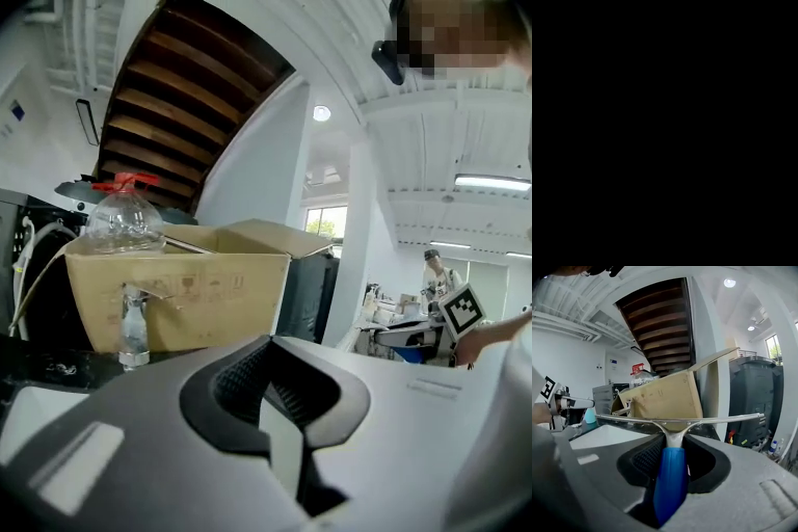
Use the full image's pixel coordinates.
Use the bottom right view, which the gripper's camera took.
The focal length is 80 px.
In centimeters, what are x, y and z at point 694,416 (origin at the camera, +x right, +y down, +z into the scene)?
(15.3, 9.0, 39.0)

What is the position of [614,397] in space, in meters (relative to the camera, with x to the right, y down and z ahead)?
(-0.523, -0.017, 0.753)

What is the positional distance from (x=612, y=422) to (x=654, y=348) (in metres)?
1.85

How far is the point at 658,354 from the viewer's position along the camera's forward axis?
1.89 m

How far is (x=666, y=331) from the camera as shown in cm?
132.6

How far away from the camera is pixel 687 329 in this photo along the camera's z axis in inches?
47.23

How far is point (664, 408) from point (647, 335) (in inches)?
71.92

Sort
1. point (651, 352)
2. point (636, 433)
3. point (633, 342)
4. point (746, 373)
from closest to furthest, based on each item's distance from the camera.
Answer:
point (636, 433), point (746, 373), point (651, 352), point (633, 342)

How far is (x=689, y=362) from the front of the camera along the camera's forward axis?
2.05 m

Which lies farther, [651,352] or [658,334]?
[651,352]

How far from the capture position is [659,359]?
2.12 metres

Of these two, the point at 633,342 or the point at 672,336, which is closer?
the point at 672,336

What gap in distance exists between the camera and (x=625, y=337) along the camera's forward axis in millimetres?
1806

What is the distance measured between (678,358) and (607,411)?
6.445 feet

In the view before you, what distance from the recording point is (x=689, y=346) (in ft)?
5.04

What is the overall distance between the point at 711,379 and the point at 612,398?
1015 mm

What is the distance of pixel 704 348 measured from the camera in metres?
0.81
